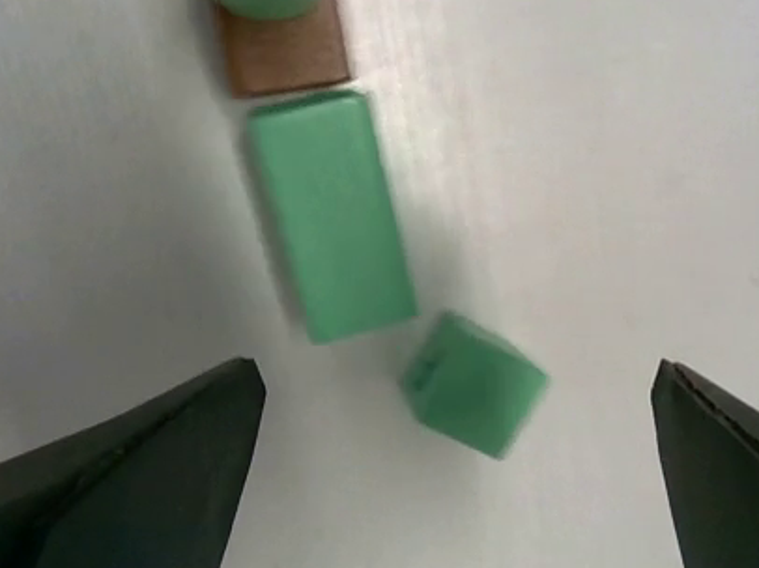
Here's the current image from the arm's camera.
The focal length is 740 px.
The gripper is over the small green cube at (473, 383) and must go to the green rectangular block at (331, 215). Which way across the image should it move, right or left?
Left
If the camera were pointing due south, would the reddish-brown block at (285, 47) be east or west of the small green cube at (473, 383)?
East
